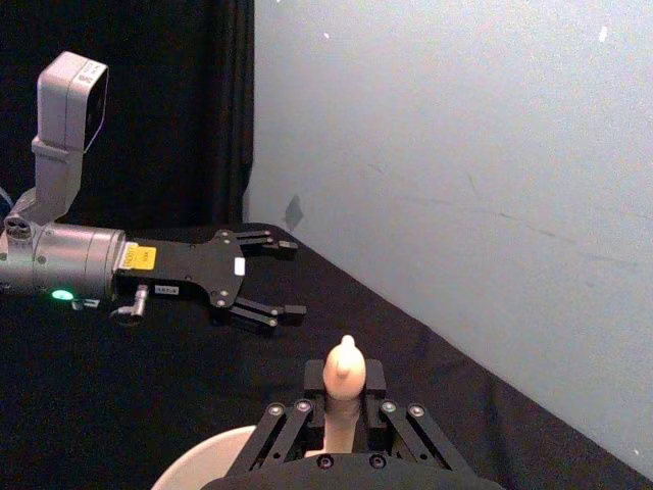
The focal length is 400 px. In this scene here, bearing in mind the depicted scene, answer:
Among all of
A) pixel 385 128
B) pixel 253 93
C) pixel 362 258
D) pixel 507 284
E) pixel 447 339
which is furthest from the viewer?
pixel 253 93

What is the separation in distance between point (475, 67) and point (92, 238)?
16.71 inches

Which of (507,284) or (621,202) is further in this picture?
(507,284)

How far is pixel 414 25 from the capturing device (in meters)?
0.51

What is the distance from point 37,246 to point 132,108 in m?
0.62

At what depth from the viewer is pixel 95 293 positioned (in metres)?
0.30

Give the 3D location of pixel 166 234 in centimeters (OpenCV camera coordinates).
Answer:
(-28.8, -2.0, 73.4)

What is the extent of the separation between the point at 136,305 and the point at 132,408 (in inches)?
5.04

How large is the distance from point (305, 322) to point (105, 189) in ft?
1.85

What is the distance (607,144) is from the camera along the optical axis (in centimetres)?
35.5

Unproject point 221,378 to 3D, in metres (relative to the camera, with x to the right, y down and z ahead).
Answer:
(-0.105, 0.136, 0.411)

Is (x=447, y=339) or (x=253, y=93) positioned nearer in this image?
(x=447, y=339)

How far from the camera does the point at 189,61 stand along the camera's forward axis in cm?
82.9

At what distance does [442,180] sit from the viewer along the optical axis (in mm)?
508

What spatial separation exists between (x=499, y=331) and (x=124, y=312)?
39.1cm

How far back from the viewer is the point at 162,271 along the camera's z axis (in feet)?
1.02

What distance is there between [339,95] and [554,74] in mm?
345

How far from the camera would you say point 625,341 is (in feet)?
1.18

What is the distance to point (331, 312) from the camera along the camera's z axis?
21.64 inches

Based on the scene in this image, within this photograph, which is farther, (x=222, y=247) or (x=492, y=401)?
(x=492, y=401)

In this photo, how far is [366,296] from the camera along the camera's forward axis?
0.60m

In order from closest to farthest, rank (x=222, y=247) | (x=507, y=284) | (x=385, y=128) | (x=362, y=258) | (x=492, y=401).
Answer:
1. (x=222, y=247)
2. (x=492, y=401)
3. (x=507, y=284)
4. (x=385, y=128)
5. (x=362, y=258)

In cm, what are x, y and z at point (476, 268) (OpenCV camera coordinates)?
(18.3, 2.8, 47.9)
